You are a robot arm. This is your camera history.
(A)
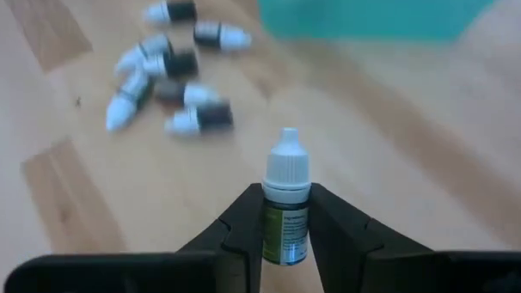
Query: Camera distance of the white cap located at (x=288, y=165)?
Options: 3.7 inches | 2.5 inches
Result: 3.7 inches
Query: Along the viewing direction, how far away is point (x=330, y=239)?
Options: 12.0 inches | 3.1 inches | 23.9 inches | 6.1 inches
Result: 3.1 inches
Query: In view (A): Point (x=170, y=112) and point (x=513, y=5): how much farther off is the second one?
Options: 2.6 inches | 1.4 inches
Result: 1.4 inches
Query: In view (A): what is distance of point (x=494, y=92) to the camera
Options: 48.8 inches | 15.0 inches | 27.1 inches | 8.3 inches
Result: 8.3 inches
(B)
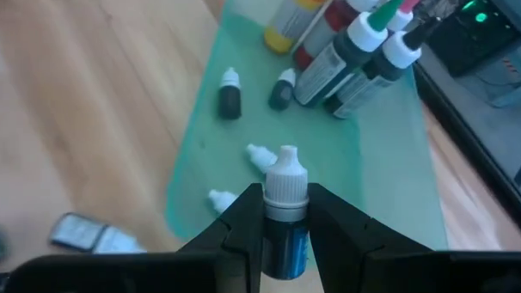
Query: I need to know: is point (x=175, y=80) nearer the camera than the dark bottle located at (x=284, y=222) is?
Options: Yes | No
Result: No
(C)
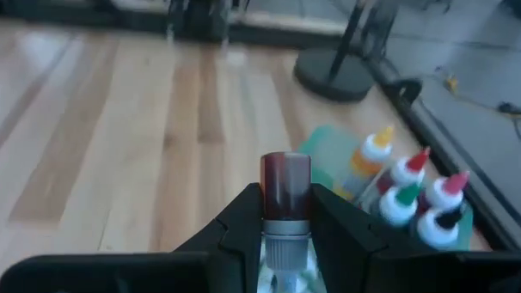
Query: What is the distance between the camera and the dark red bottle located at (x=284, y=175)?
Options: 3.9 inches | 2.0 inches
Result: 3.9 inches
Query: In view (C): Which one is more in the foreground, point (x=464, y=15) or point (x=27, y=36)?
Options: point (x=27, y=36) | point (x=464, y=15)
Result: point (x=27, y=36)
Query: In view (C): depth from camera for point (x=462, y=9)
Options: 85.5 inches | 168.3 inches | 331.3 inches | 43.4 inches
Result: 168.3 inches
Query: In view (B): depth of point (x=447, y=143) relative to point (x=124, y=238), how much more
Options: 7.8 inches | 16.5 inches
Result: 7.8 inches
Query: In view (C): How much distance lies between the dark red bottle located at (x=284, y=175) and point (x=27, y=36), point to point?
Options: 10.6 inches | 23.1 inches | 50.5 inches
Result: 23.1 inches
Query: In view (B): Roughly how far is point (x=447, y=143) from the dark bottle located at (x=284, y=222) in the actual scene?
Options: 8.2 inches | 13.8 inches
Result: 13.8 inches
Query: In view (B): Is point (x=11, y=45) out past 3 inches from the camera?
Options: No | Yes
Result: Yes
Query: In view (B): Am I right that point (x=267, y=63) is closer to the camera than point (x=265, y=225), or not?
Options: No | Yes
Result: No
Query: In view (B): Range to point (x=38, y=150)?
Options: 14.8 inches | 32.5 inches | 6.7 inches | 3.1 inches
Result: 6.7 inches
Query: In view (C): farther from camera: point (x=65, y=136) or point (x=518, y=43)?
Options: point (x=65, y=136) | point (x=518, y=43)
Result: point (x=518, y=43)
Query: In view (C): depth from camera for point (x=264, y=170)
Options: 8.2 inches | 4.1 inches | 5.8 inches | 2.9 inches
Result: 4.1 inches
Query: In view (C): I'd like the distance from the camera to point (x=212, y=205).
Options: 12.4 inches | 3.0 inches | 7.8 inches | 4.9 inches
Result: 12.4 inches
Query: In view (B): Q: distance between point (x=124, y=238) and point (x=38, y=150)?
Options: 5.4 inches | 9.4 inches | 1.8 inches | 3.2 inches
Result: 3.2 inches
